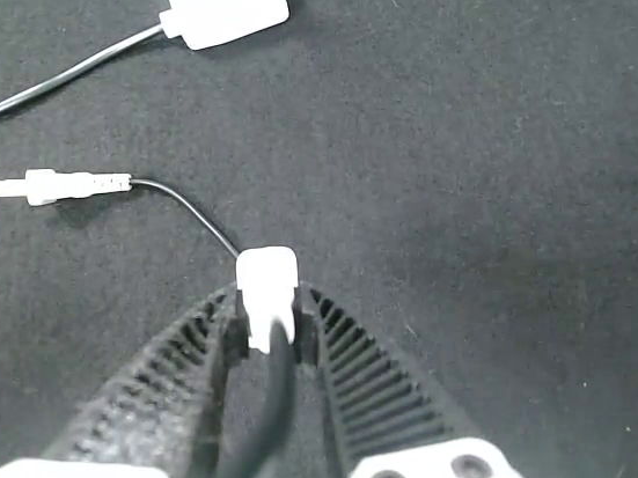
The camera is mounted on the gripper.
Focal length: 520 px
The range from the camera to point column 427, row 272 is 20.2 centimeters.
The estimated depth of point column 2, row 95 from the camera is 24.5 centimeters.
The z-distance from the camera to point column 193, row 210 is 21.8 centimeters.
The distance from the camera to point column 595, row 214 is 20.0 centimeters.
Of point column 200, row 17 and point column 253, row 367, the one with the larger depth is point column 200, row 17.
